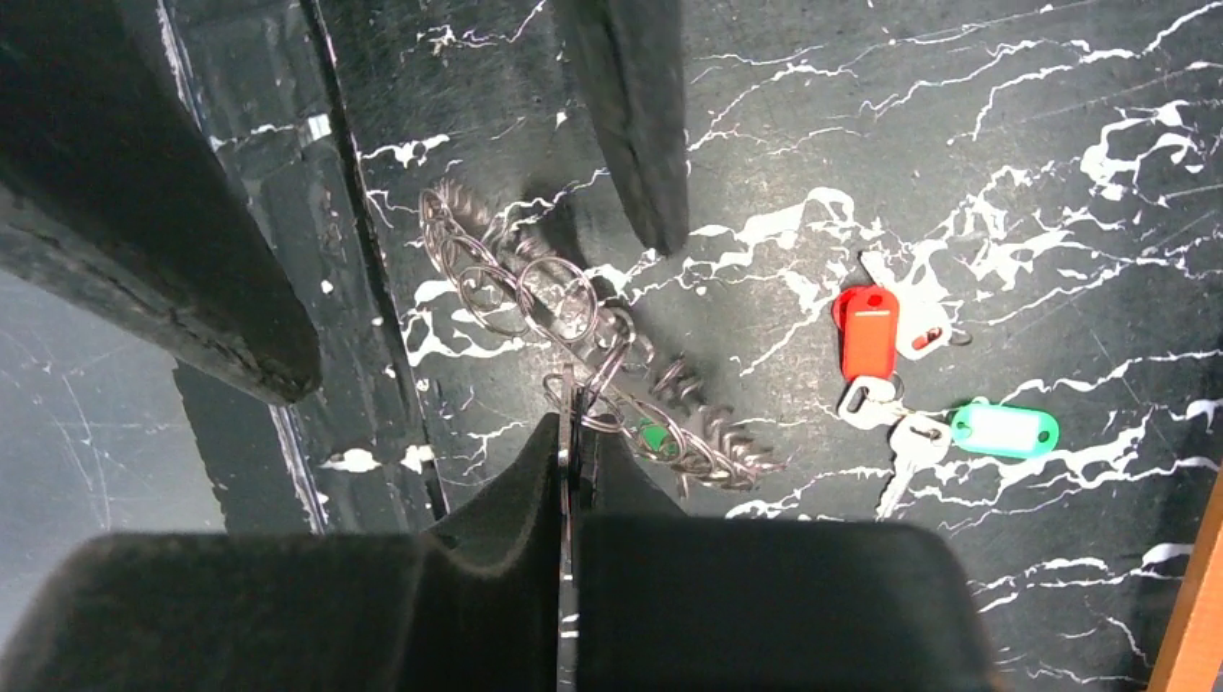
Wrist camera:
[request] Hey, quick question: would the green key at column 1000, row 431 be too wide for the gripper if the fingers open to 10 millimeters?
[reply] yes
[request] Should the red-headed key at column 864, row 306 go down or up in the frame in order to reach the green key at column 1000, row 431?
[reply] down
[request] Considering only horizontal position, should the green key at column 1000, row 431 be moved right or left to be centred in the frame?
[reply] left
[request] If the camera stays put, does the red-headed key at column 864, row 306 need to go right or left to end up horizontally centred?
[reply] left
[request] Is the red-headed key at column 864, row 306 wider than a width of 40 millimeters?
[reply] no
